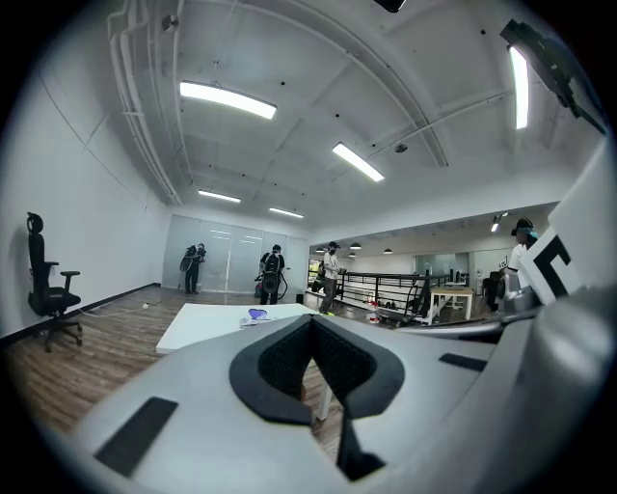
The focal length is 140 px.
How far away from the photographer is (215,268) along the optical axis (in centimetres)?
424.0

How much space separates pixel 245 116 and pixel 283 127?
0.791 m

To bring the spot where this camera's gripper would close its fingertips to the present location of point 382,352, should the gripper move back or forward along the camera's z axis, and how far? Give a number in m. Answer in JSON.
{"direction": "back", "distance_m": 0.054}

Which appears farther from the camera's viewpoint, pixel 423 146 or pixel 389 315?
pixel 389 315

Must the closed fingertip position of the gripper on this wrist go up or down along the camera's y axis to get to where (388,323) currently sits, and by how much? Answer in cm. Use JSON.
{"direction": "down", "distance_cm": 152.0}

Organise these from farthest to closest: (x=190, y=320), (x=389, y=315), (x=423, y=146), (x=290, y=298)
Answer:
(x=290, y=298) > (x=389, y=315) > (x=423, y=146) > (x=190, y=320)

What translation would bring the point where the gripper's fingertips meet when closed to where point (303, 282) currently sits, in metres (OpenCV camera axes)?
(-0.248, 1.421, 5.724)

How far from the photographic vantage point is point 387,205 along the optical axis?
10.945 ft

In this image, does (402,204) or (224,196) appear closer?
(402,204)

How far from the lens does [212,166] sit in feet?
11.375

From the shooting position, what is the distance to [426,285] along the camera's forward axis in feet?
8.511

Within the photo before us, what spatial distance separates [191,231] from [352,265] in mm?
6652

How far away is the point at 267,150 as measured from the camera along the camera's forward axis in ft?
9.797

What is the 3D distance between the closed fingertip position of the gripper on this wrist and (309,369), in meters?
1.661

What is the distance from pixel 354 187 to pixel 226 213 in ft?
14.325

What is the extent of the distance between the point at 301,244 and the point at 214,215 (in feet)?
11.386

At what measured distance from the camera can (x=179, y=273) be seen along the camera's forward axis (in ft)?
11.839

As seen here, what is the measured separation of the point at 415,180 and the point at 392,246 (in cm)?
342.1

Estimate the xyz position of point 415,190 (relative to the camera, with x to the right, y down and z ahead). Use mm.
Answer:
(2394, -1248, 2725)

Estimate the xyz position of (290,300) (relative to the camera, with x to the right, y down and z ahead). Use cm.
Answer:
(-57.1, 169.2, 434.4)

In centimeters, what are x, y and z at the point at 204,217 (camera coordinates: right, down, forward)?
(-348.1, -95.6, 422.7)

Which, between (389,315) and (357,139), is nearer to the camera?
(357,139)

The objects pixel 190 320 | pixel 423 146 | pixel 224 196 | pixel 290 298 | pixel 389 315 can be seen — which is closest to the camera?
pixel 190 320

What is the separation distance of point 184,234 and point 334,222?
504.3 cm

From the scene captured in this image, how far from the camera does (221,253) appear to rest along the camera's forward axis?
14.429 ft

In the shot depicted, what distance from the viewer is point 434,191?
7.807 ft

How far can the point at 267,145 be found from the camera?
2.875m
